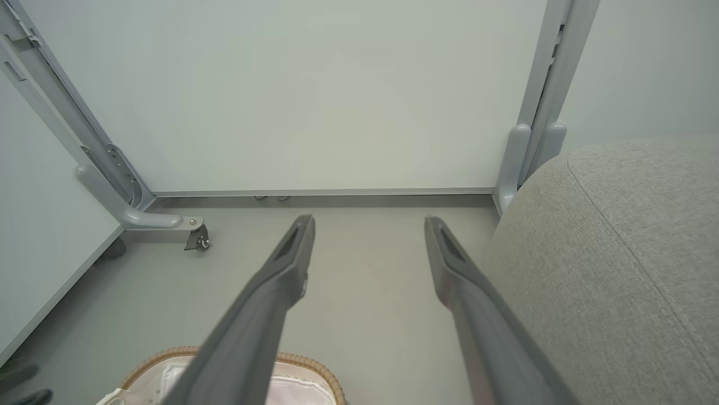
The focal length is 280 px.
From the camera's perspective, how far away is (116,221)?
2.162ft

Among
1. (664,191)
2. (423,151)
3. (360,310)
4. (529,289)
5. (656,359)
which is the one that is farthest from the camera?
(423,151)

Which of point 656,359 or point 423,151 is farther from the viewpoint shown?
point 423,151

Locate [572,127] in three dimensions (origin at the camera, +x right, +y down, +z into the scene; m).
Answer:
(0.423, -0.146, 0.539)

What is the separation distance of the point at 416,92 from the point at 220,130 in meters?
0.438

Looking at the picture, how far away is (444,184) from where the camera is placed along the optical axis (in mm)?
656

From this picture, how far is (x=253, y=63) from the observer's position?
1.709 feet

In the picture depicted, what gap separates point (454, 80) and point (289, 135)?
1.168ft

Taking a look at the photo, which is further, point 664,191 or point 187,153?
point 187,153

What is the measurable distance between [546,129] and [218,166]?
2.440 ft

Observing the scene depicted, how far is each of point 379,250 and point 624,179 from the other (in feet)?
1.503

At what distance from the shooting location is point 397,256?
616 mm

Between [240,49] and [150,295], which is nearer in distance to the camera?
[240,49]

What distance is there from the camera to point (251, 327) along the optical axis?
0.066 metres

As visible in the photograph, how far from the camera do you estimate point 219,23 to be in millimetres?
479

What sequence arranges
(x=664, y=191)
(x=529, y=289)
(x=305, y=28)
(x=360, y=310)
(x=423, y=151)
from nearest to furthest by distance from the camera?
(x=664, y=191)
(x=529, y=289)
(x=305, y=28)
(x=360, y=310)
(x=423, y=151)

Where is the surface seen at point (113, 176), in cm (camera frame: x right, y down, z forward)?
(-63.4, -6.5, 69.4)

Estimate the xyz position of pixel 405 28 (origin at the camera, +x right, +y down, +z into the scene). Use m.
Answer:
(0.078, -0.290, 0.460)

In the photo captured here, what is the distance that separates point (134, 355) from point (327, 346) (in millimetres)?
378

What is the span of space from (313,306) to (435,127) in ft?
1.435

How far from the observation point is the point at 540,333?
25.9 cm

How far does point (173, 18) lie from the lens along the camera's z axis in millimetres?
479

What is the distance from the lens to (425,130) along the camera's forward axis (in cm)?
57.3
